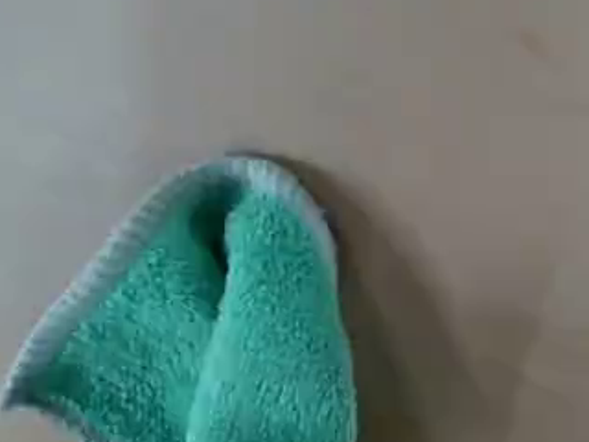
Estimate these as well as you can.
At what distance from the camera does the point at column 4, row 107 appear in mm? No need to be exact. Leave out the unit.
157

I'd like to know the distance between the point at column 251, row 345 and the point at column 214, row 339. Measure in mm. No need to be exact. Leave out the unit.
8

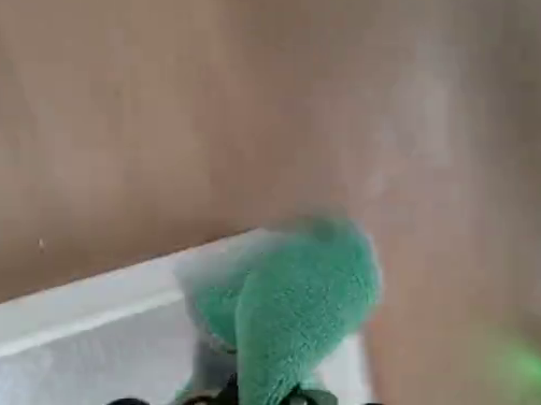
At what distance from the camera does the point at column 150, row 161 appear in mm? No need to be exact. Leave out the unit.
283

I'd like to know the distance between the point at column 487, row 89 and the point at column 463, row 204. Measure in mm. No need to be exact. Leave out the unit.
107

